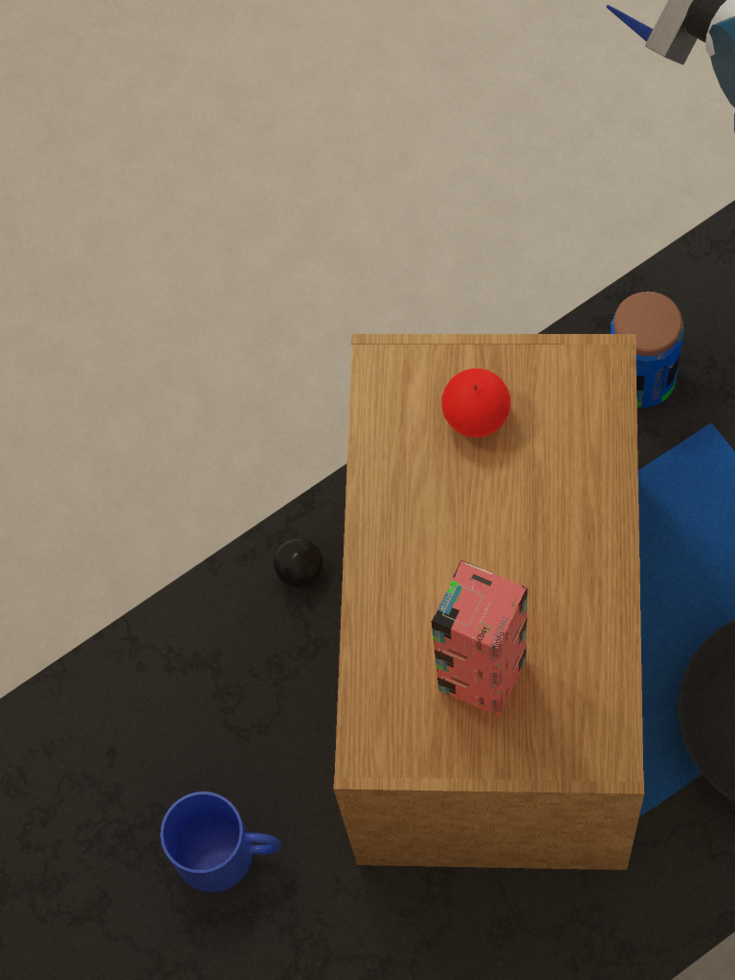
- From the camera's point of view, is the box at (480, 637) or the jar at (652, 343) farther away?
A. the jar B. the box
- A
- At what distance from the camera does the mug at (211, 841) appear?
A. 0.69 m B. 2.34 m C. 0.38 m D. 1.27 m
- B
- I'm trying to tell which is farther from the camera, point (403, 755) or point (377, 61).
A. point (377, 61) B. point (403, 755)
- A
